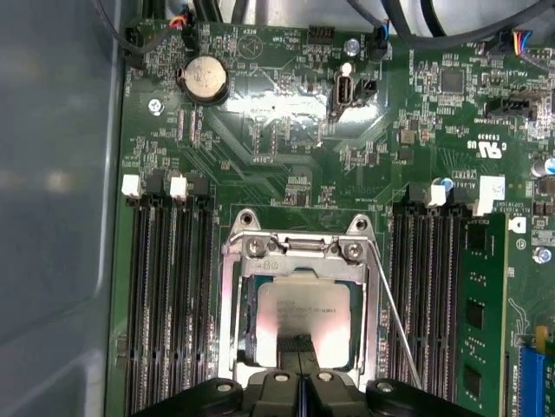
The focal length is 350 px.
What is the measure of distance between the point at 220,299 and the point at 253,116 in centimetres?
8.9

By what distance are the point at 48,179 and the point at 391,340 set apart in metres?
0.160

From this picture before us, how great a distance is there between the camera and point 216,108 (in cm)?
16.8

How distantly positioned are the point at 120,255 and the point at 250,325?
6.9 cm

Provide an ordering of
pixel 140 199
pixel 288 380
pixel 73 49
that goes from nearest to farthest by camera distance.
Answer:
pixel 288 380 < pixel 73 49 < pixel 140 199

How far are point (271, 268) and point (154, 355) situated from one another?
6.9cm

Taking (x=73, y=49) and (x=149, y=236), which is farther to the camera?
(x=149, y=236)

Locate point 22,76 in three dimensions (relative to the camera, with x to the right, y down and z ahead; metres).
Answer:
(-0.075, -0.040, 0.101)

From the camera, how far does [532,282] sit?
17.1 centimetres

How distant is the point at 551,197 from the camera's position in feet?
0.566

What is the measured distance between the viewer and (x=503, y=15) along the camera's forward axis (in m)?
0.188

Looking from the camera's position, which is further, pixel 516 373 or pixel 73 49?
pixel 516 373

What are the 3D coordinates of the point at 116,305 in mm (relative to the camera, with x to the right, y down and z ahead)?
(-75, 44, 161)

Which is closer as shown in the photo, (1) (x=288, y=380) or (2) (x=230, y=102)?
(1) (x=288, y=380)

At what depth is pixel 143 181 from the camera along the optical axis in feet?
0.541

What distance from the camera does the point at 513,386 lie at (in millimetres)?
169

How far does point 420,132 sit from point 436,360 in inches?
4.40

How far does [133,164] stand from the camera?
0.165 metres

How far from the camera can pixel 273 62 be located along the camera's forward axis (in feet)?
0.556

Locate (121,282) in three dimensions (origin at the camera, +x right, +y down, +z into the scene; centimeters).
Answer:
(-7.2, 3.3, 16.1)

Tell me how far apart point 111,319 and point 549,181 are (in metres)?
0.224

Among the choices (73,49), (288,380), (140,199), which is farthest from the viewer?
(140,199)

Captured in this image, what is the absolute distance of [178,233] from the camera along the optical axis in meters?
0.162
